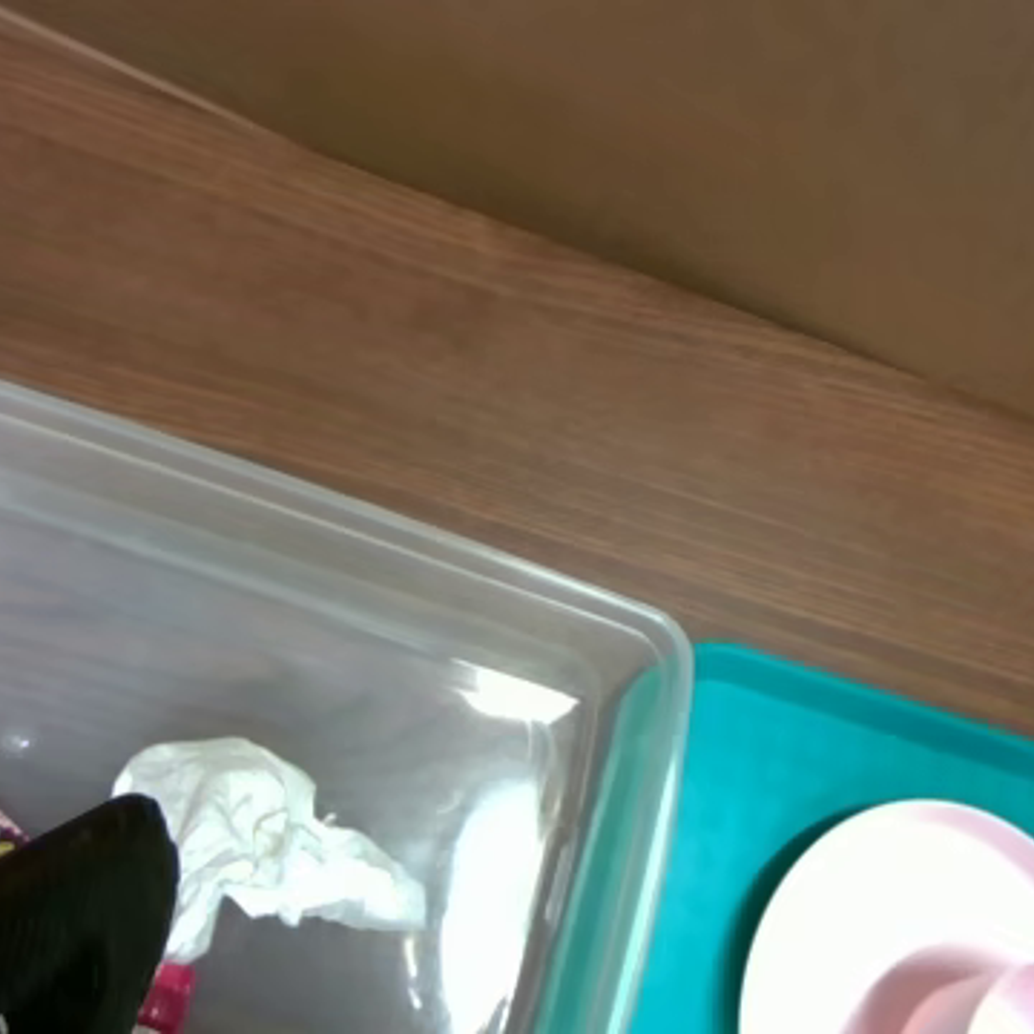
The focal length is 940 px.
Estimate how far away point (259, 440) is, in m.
0.418
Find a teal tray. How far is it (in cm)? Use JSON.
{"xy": [814, 748], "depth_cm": 43.1}
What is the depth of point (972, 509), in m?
0.513
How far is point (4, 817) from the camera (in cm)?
31.0
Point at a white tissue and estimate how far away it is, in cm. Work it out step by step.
Position in the image: (265, 857)
Edges: (256, 745), (280, 916)
Size in the image = sqrt((280 - 256)^2 + (916 - 745)^2) = 173 px
Real size: about 5.8 cm
Depth = focal length * real size / size in the image = 940 * 5.8 / 173 = 31.5 cm
